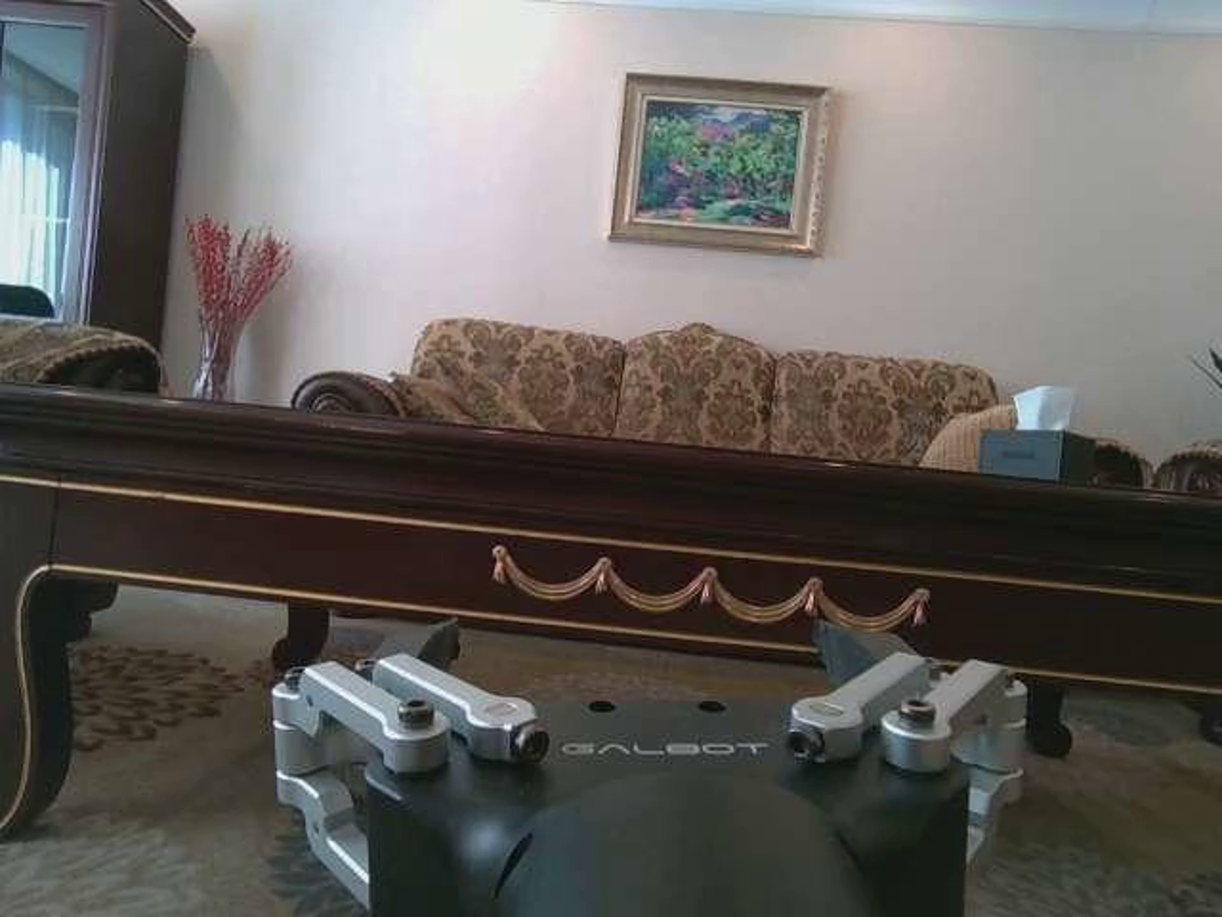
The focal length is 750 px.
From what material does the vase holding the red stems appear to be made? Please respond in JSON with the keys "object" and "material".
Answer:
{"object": "vase", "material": "glass"}
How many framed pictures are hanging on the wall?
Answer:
One framed picture.
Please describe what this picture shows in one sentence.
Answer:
The picture shows a robotic gripper in front of a dark table with gold trim, with a patterned sofa, a framed painting and a vase of red stems in the room beyond.
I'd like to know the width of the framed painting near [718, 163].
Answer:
Around 0.78 m
